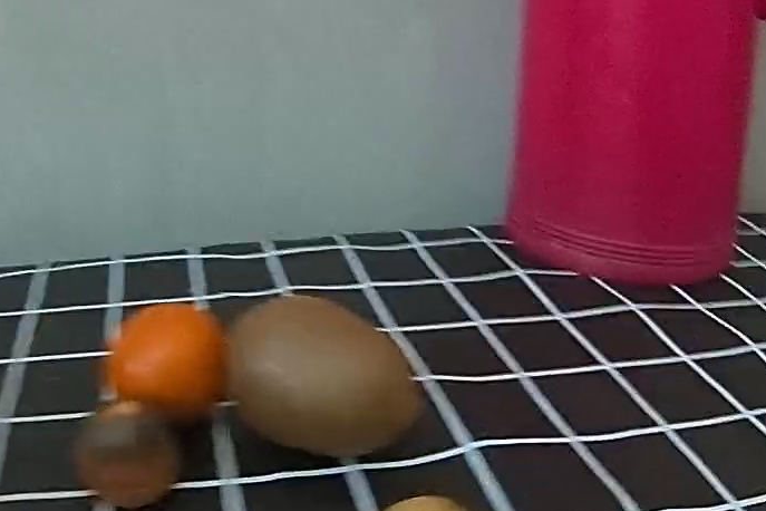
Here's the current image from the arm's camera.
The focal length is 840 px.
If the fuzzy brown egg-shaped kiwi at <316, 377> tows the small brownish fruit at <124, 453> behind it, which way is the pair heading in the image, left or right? right
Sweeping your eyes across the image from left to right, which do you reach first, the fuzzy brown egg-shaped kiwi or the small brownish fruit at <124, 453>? the small brownish fruit
